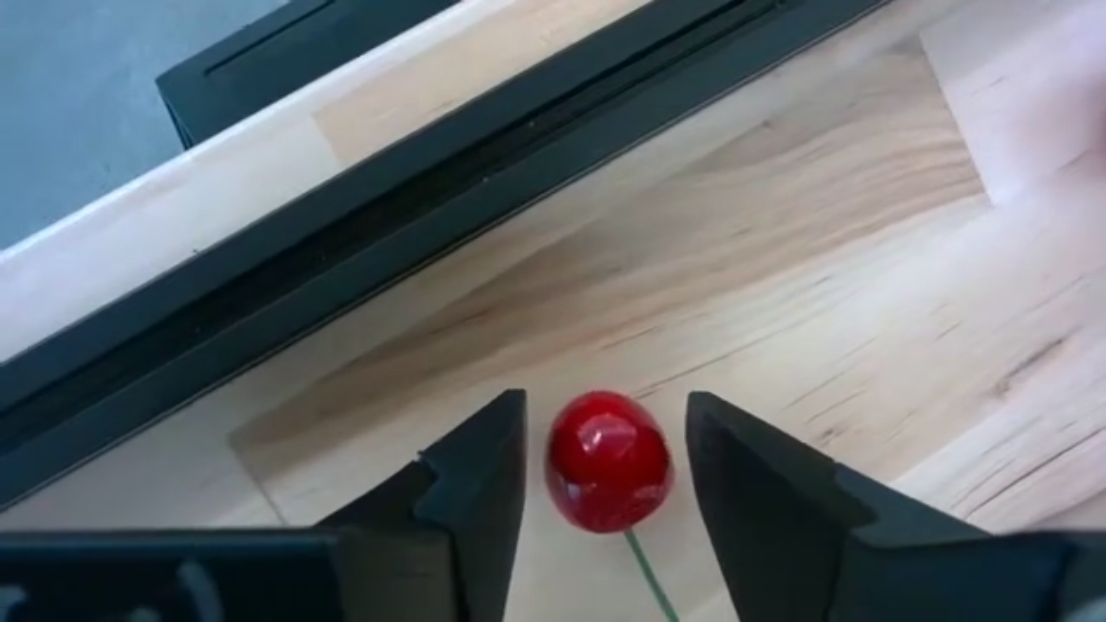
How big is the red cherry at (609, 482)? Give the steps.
True span ≈ 2.7 cm
Opposite edges: (609, 391), (609, 533)
Apparent span = 533 - 391 = 142 px
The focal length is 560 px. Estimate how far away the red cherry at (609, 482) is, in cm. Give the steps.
Depth = focal length × true span / apparent span = 560 × 2.7 / 142 = 10.6 cm
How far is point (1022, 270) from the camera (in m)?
0.14
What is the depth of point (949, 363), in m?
0.14
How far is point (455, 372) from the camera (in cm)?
12.2
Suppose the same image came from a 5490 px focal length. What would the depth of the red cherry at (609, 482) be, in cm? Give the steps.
Depth = focal length × true span / apparent span = 5490 × 2.7 / 142 = 104.4 cm
